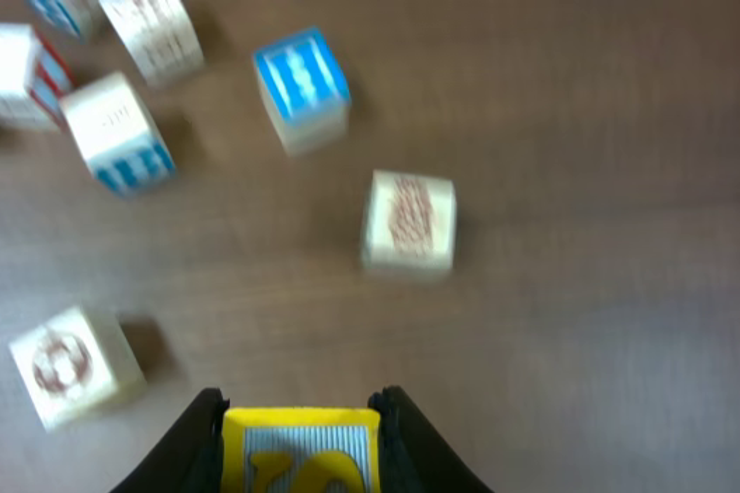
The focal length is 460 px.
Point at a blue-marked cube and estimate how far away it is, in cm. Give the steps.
Pixel: (115, 132)
Endpoints: (81, 154), (152, 119)
Size in pixels = sqrt((152 - 81)^2 + (154 - 119)^2) = 79 px
Physical size: about 3.1 cm
Distance = focal length * physical size / size in pixels = 460 * 3.1 / 79 = 18.1 cm
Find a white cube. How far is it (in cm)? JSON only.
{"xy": [13, 81], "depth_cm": 18.7}
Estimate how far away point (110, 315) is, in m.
0.190
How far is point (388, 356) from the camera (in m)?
0.186
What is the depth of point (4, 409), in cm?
18.5
